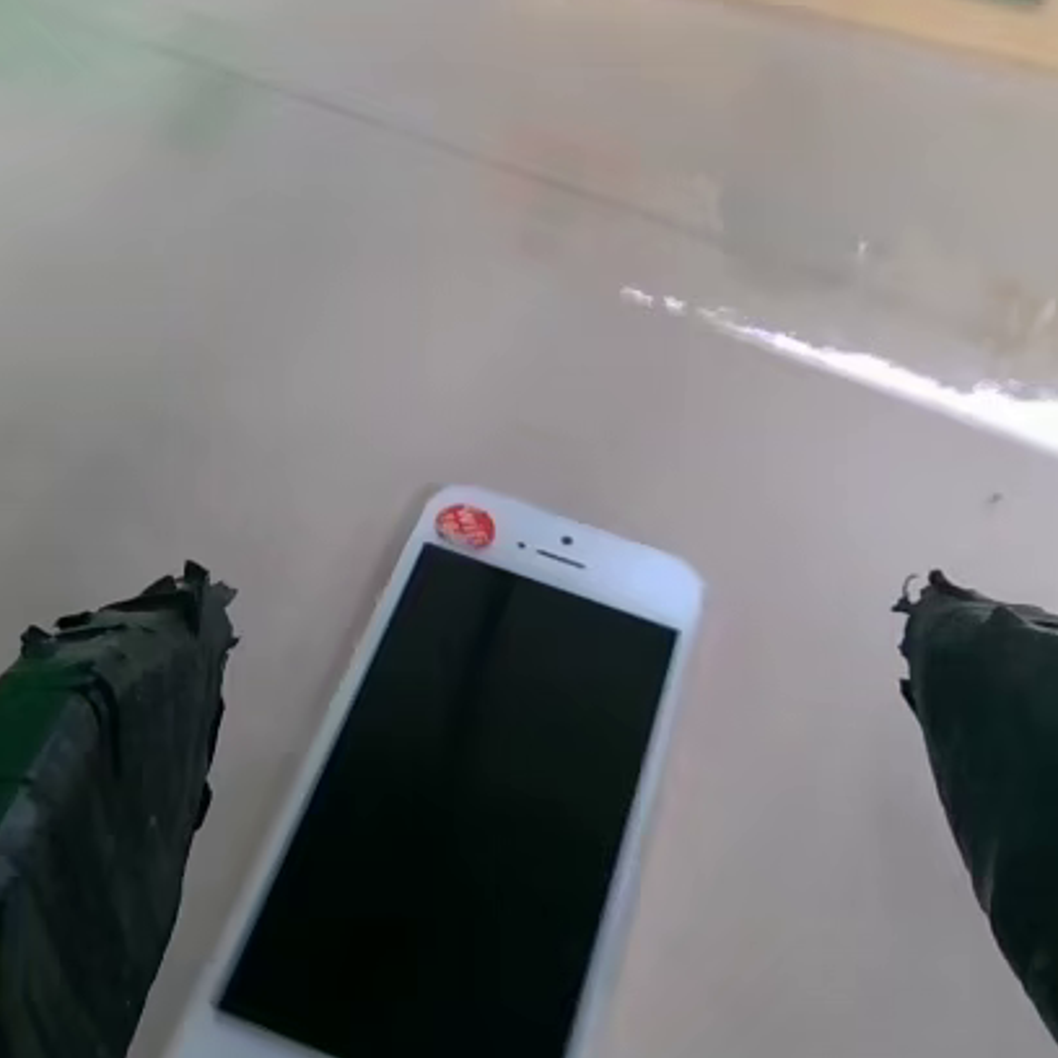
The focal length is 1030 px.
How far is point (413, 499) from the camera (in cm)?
19.7
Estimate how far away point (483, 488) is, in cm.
20.0
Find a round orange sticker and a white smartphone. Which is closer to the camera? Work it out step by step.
Round orange sticker: at (465, 525), depth ≈ 19.4 cm
White smartphone: at (408, 1025), depth ≈ 14.3 cm
Comparison: 14.3 < 19.4
Closer to the camera: white smartphone
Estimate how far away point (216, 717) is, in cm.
10.3
